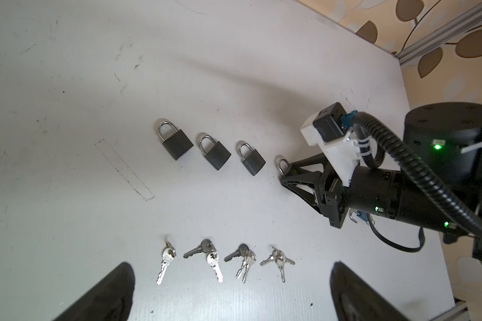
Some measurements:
Query: Should the silver key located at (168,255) go down or up in the frame in order to reach the grey padlock located at (254,161)?
[A] up
[B] down
Result: A
Query: are your jaws right of the silver key?
[A] No
[B] Yes
Result: B
Query: Which is it in the photo: is the grey padlock located at (254,161) to the left or to the right of the silver key?
[A] left
[B] right
Result: B
Query: Which way does the silver key have to go in the picture to reach the black padlock located at (178,143)? Up or down?
[A] up
[B] down
Result: A
